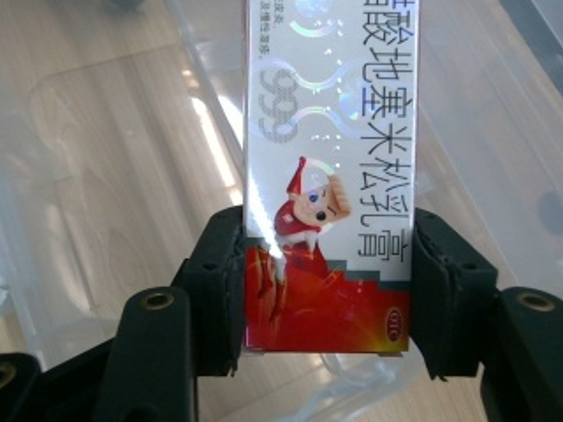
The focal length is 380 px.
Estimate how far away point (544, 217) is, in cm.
36.4
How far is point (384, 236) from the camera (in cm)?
8.4
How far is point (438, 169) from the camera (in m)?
0.36
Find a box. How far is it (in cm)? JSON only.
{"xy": [331, 50], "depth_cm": 8.3}
